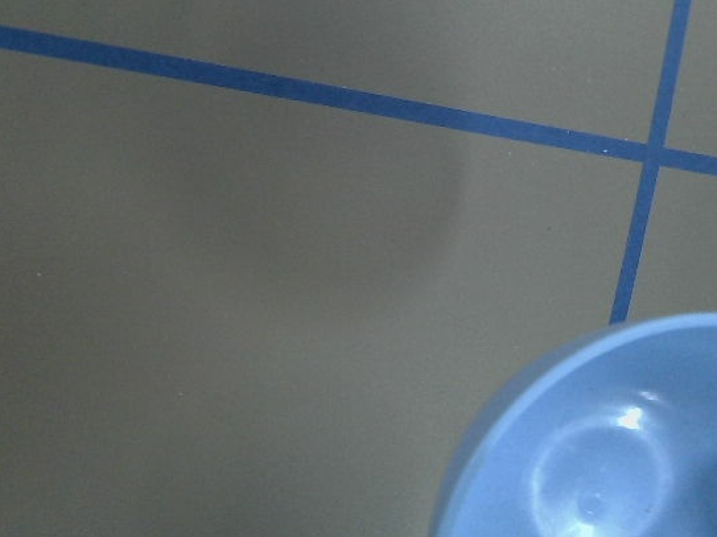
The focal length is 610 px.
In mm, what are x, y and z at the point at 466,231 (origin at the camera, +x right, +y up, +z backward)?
(57, 19, -320)

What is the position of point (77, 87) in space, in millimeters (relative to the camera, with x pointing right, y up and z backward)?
(-129, 83, -285)

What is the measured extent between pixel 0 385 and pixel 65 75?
0.152m

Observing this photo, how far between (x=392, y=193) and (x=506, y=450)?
156mm

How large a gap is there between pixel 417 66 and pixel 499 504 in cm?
20.7

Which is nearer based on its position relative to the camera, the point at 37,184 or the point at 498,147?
the point at 37,184

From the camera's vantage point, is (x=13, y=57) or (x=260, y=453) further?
(x=260, y=453)

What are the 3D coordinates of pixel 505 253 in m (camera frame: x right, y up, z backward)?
(0.078, 0.008, -0.325)

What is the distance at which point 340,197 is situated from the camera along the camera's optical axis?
30.9 cm

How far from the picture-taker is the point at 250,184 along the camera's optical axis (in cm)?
30.2

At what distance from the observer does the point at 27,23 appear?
0.277 m

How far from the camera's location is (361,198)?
1.018ft

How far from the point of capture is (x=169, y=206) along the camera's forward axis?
0.300 metres

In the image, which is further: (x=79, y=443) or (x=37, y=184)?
(x=79, y=443)

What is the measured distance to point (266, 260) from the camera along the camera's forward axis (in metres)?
0.310

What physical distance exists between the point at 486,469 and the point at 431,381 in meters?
0.141

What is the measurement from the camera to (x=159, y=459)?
321 millimetres

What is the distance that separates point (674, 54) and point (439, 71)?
12.9 centimetres

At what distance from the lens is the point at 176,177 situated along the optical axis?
0.298 metres

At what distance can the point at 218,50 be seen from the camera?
0.950ft

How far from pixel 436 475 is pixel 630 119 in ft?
0.727
